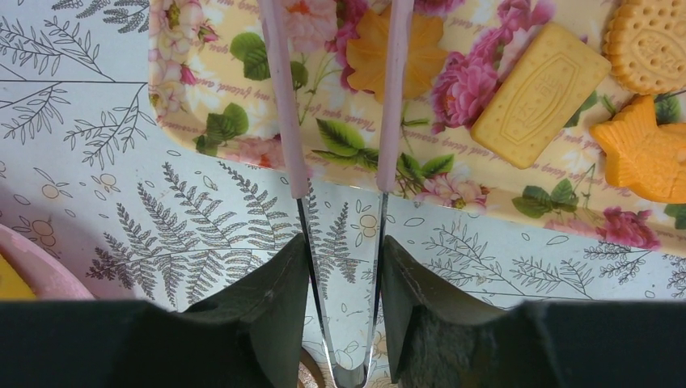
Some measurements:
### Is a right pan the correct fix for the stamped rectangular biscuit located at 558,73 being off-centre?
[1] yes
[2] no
1

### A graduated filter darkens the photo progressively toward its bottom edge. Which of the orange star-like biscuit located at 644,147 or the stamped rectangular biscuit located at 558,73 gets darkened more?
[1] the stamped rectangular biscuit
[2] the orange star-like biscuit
2

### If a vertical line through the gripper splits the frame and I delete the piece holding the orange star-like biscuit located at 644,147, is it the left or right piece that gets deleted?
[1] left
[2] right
2

